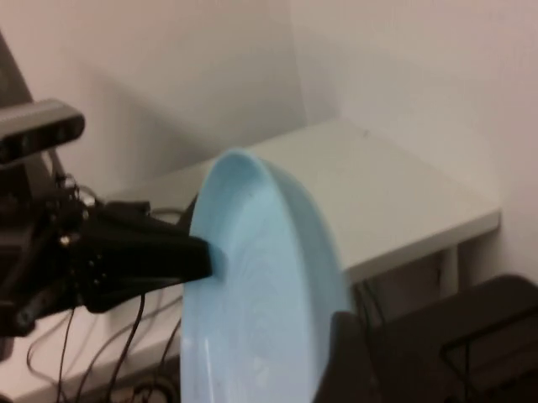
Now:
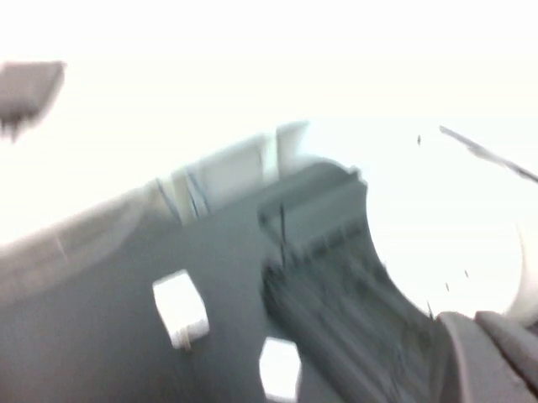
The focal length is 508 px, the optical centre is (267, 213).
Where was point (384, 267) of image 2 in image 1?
out of view
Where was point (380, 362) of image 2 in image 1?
out of view
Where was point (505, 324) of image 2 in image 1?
on the gripper
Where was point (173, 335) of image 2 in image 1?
out of view
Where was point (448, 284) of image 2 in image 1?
out of view
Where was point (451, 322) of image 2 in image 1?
on the gripper
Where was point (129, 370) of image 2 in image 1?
out of view
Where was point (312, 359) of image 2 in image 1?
out of view
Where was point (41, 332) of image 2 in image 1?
out of view
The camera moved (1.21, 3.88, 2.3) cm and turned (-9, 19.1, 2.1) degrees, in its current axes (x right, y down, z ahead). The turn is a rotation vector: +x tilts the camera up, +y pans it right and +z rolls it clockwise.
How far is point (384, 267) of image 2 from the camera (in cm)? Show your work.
Match in image 1: out of view, so can't triangulate
Estimated depth ≈ 66.2 cm
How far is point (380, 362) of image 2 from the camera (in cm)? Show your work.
Match in image 1: out of view, so can't triangulate
Estimated depth ≈ 55.9 cm
